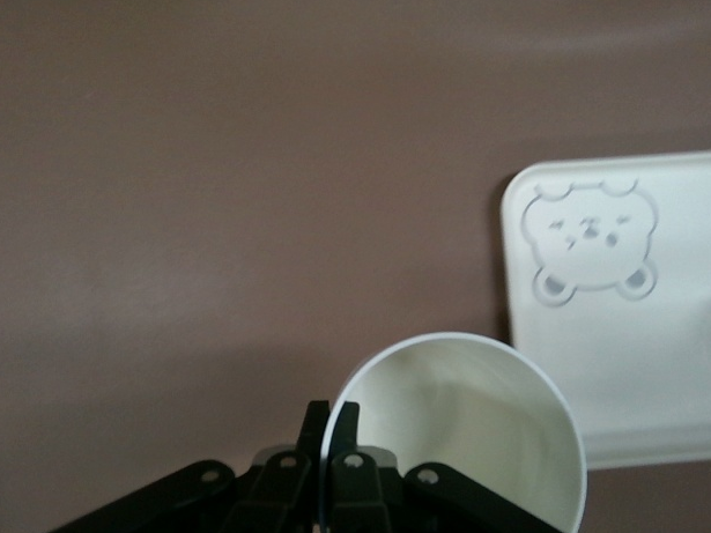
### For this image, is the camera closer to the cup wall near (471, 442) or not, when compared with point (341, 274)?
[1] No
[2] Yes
2

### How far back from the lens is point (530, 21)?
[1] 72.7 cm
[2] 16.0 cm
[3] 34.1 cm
3

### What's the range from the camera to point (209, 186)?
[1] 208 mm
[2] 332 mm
2

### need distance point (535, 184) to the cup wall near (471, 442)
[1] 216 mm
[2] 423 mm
1

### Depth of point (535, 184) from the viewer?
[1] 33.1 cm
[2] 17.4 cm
1

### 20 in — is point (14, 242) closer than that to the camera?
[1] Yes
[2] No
1

